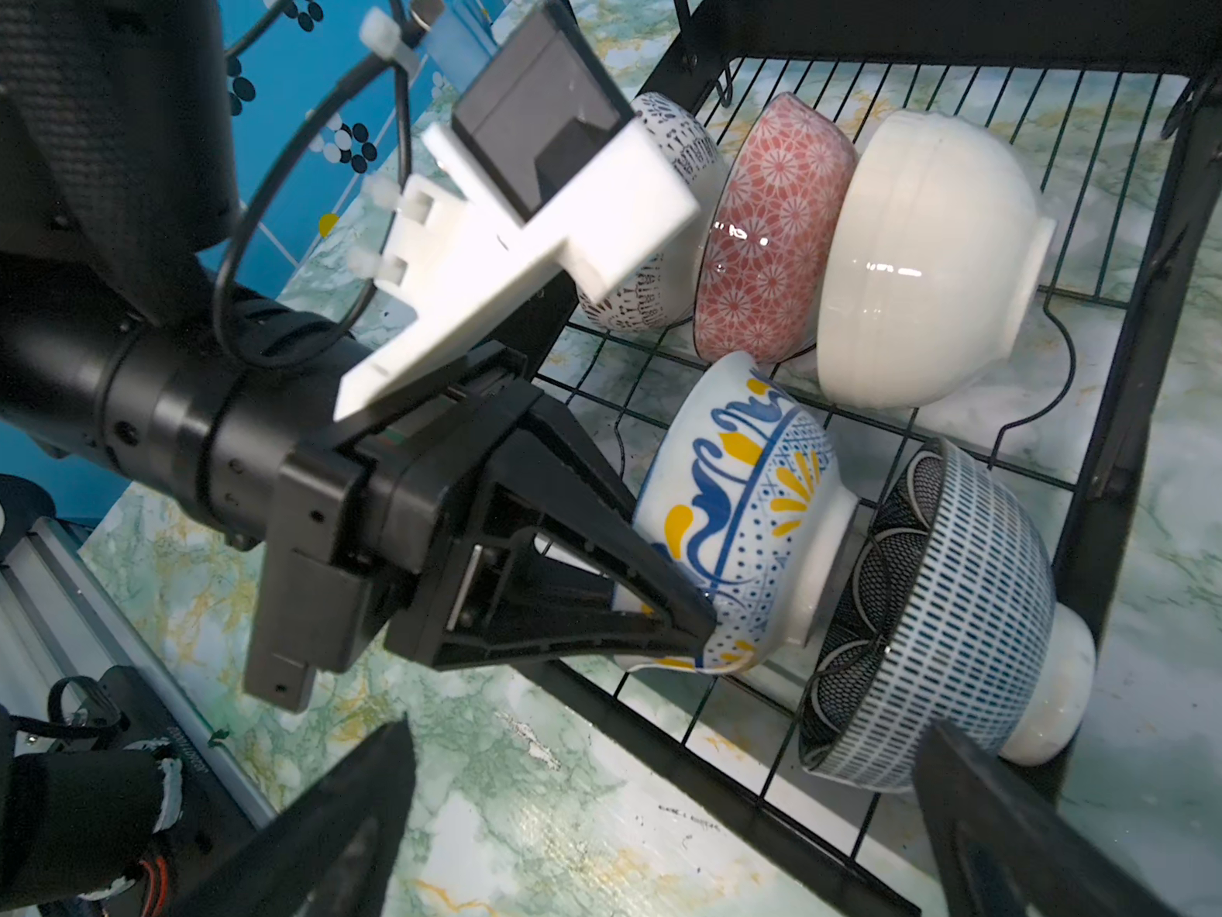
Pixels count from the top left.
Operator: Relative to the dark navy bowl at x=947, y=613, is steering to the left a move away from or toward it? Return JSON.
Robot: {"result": "away from"}
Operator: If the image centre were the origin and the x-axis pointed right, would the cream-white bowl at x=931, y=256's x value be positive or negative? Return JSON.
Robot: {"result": "positive"}
